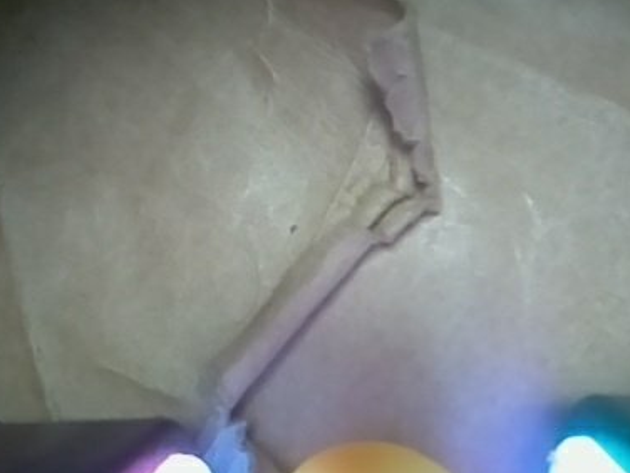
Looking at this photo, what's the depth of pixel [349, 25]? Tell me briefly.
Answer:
Depth: 68 mm.
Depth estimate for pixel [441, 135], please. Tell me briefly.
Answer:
Estimated at 65 mm.
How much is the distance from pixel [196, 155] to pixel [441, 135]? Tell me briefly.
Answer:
Around 29 mm.
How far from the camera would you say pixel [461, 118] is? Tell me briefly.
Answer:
That's 65 mm.
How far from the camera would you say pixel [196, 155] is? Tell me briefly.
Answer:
Estimated at 68 mm.
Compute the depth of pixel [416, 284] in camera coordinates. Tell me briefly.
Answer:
63 mm.
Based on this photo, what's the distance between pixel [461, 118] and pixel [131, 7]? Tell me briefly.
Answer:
That's roughly 45 mm.
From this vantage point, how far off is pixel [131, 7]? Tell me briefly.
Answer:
Maybe 74 mm.
